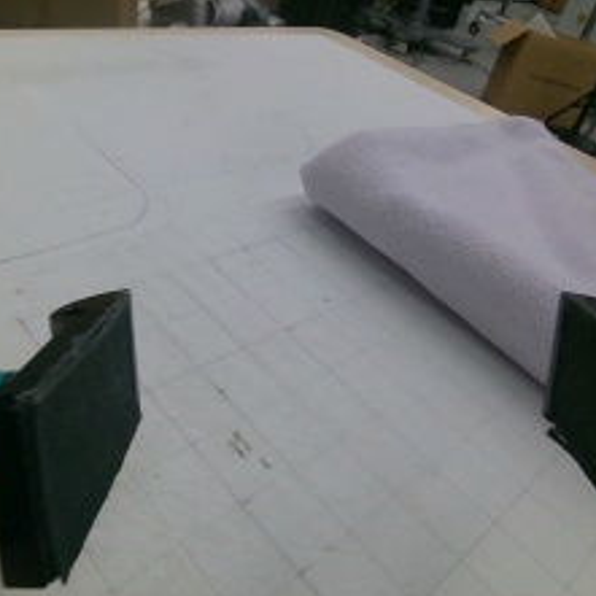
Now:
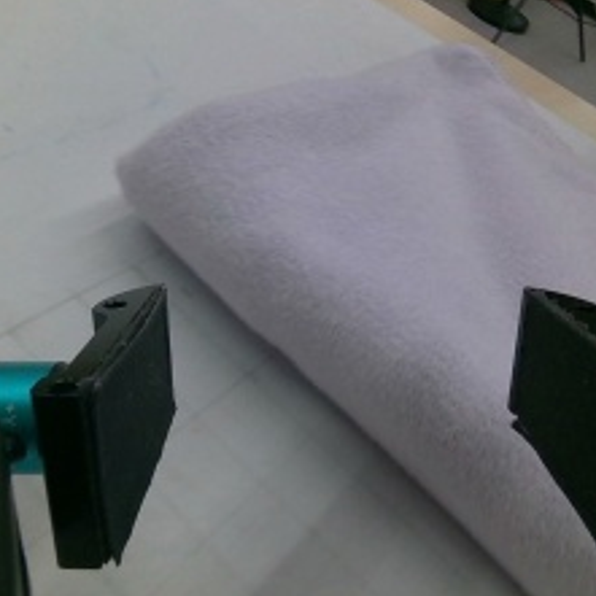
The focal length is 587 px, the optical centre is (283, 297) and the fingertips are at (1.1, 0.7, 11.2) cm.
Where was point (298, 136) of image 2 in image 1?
[412, 152]
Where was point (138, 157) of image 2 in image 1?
[316, 160]
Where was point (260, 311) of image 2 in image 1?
[392, 239]
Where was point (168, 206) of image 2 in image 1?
[336, 183]
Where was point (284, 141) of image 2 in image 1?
[404, 153]
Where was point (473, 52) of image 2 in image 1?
[527, 121]
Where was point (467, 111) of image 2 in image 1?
[522, 153]
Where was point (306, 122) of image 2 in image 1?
[416, 146]
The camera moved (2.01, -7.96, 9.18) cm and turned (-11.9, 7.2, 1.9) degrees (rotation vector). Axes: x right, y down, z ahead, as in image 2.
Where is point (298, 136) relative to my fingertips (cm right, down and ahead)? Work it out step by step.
Match in image 1: (412, 152)
Lens distortion: small
Corrected for the turn = (412, 152) rotated by (11.9, -7.2, -1.9) degrees = (336, 15)
Disparity in y = 15 − 136 = -121 px
Pixels from centre = 15 − 297 = -282 px
Depth = (focal length × move down − pixels from centre × move ahead) ÷ disparity = (587 × (-7.96) − (-282) × 9.18) ÷ (-121) = (-4672.52 − (-2588.76)) ÷ (-121) = -2083.76 ÷ (-121) = 17.2 cm
Right of the camera = (x − centre x) × depth ÷ focal length = (298 − 283) × 17.2 ÷ 587 = 0.4 cm
Down from the camera = (y − centre y) × depth ÷ focal length = (136 − 297) × 17.2 ÷ 587 = -4.7 cm
From the fingertips = (right, down, depth) − fingertips = (0.4, -4.7, 17.2) − (1.1, 0.7, 11.2) = (-0.7, -5.4, 6.0) cm
Would the fingertips close on that exact spot? no
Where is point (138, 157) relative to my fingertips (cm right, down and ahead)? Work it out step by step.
Match in image 1: (316, 160)
Lens distortion: small
Corrected for the turn = (316, 160) rotated by (11.9, -7.2, -1.9) degrees = (235, 23)
Disparity in y = 23 − 157 = -134 px
Pixels from centre = 23 − 297 = -274 px
Depth = (focal length × move down − pixels from centre × move ahead) ÷ disparity = (587 × (-7.96) − (-274) × 9.18) ÷ (-134) = (-4672.52 − (-2515.32)) ÷ (-134) = -2157.2 ÷ (-134) = 16.1 cm
Right of the camera = (x − centre x) × depth ÷ focal length = (138 − 283) × 16.1 ÷ 587 = -4.0 cm
Down from the camera = (y − centre y) × depth ÷ focal length = (157 − 297) × 16.1 ÷ 587 = -3.8 cm
From the fingertips = (right, down, depth) − fingertips = (-4.0, -3.8, 16.1) − (1.1, 0.7, 11.2) = (-5.1, -4.5, 4.9) cm
Would the fingertips close on that exact spot? no
